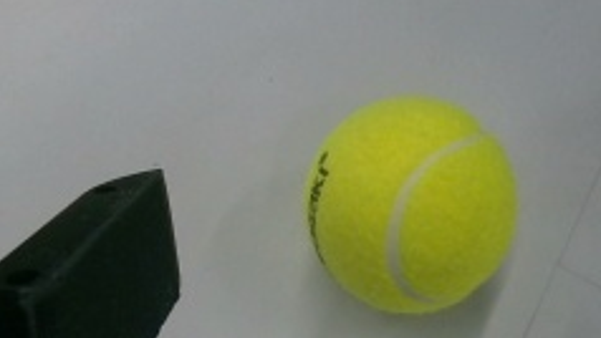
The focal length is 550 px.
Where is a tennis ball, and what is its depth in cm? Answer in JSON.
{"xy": [410, 187], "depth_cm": 14.3}
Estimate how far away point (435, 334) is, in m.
0.193
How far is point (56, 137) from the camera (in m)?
0.209
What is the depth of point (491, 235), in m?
0.153
